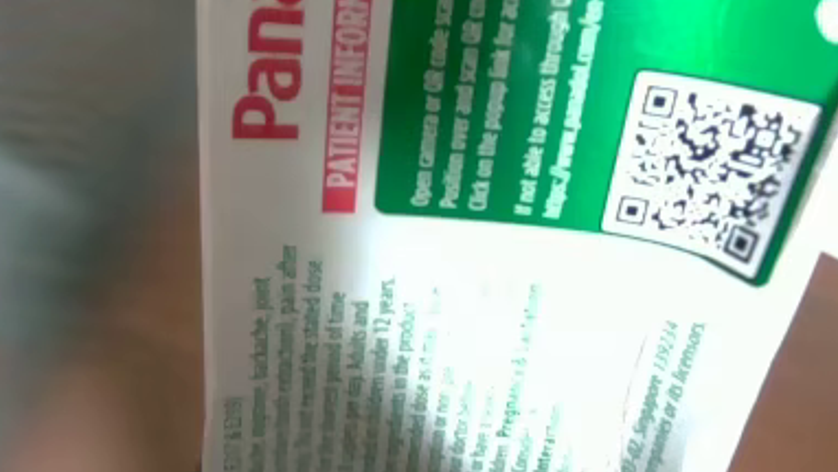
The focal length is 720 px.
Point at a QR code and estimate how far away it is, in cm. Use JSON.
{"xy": [716, 143], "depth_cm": 5.5}
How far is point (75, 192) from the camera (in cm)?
46.5
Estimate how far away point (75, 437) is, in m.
0.44
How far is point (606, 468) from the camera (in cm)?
6.5
